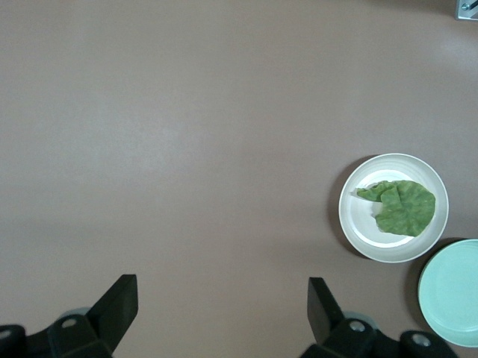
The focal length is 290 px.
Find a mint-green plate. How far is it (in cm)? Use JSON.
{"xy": [449, 280], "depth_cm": 53.5}
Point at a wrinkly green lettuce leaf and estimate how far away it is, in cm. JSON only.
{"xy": [407, 212], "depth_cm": 52.2}
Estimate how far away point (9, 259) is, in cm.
53.9
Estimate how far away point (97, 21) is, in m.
0.525
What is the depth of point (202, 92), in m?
0.530
